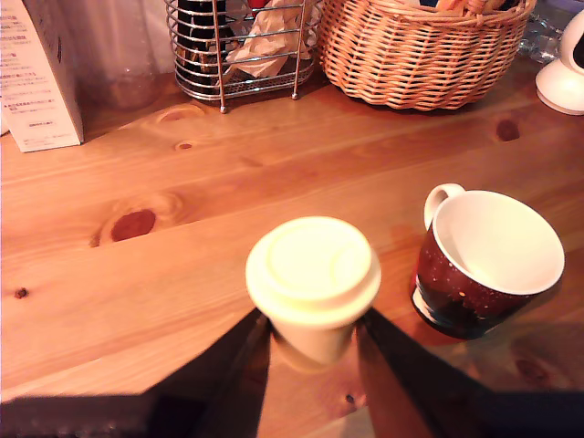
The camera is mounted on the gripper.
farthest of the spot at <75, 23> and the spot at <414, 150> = spot at <414, 150>
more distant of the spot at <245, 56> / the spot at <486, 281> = spot at <245, 56>
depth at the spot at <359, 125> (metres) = 0.456
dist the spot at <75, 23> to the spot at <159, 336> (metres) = 0.285
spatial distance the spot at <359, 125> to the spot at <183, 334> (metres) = 0.291
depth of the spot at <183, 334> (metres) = 0.287
